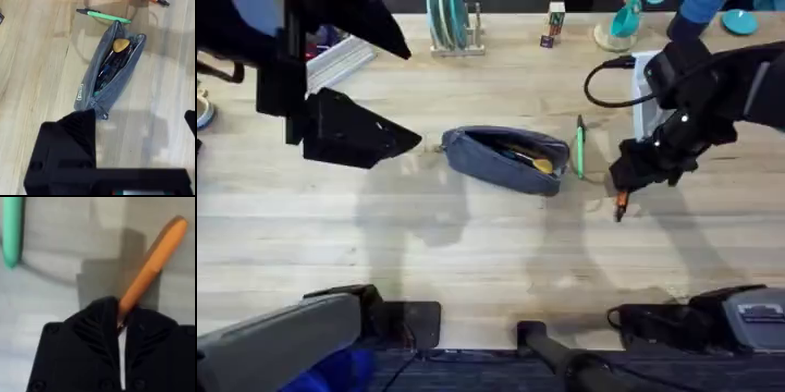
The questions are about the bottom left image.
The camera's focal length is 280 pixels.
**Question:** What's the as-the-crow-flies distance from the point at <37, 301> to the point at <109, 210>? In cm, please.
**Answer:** 9.1 centimeters

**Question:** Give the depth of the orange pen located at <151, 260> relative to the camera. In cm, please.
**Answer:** 18.8 centimeters

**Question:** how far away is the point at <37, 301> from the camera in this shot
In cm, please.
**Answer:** 21.5 centimeters

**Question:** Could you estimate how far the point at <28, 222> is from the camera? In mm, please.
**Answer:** 177 millimeters

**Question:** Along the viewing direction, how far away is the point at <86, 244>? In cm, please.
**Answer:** 18.2 centimeters

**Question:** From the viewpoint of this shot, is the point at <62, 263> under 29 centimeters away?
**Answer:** Yes

